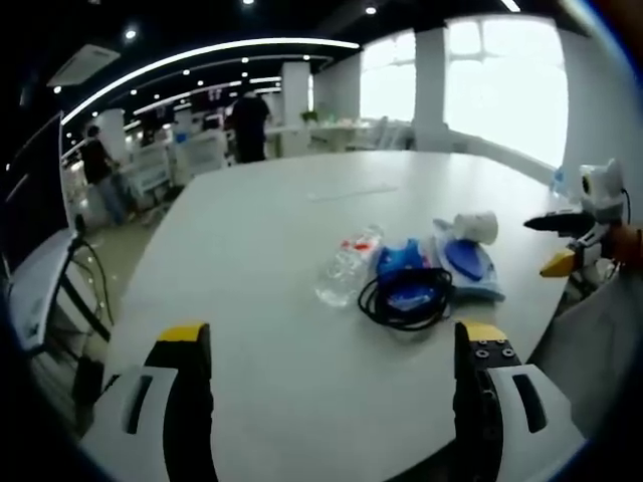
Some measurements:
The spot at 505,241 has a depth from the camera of 38.5 cm.
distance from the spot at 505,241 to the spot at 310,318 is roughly 47.4 cm
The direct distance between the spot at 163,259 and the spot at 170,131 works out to 321.7 cm.
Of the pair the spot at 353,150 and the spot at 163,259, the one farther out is the spot at 353,150.
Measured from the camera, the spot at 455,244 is 35.5 cm away.
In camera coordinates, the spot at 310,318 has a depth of 25.3 cm.
